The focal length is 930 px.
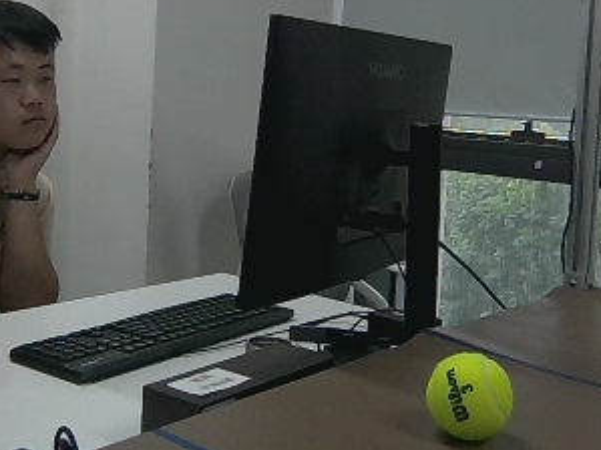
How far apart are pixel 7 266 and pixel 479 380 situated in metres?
1.080

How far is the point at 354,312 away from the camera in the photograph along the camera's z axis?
57.49 inches

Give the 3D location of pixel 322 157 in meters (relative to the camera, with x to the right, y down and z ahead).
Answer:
(0.025, -0.078, 1.076)

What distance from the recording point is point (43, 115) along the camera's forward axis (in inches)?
61.00

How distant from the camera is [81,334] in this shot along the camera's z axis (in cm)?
128.4

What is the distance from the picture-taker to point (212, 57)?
2.457m

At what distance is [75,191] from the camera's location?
249.6cm

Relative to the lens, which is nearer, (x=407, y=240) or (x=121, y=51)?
(x=407, y=240)

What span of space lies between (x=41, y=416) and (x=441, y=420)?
48.1 centimetres

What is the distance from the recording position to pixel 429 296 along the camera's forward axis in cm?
119.1

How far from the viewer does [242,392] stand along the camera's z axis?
0.953 m

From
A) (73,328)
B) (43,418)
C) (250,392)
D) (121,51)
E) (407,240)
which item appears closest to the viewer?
(250,392)

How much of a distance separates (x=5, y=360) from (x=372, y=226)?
1.660 feet

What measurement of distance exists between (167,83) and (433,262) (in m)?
1.327

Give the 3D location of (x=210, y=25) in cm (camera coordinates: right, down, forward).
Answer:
(-24.0, -53.0, 243.3)

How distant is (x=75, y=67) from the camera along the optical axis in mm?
2453

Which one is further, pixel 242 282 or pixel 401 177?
pixel 401 177

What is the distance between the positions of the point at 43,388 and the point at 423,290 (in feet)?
1.566

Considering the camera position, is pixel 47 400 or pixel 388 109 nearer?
pixel 47 400

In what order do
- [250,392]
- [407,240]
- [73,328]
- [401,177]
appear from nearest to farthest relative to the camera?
[250,392] < [407,240] < [401,177] < [73,328]

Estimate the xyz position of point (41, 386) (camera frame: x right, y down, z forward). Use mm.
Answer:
(-310, 193, 1126)

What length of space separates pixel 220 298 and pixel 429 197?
0.474 meters

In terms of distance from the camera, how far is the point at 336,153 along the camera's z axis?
1.104m
